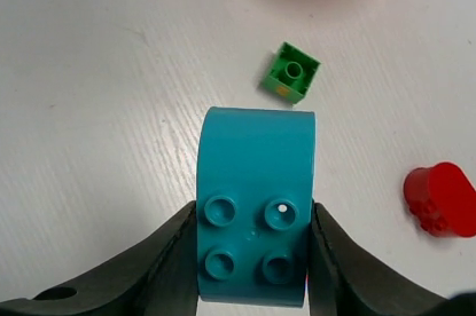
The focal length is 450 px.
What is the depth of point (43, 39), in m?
0.299
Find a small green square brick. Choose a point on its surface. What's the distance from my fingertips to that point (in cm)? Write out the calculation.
Where the fingertips would meet: at (255, 212), depth ≈ 14.9 cm
Small green square brick: at (293, 69), depth ≈ 33.5 cm
Forward = object depth - fingertip depth = 33.5 - 14.9 = 18.6 cm
Right of the fingertips ≈ 2.0 cm
Down from the fingertips ≈ -8.6 cm
Distance = √(forward² + right² + down²) = √(18.6² + 2.0² + (-8.6)²) = 20.6 cm
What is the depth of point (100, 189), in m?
0.296
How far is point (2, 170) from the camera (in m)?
0.280
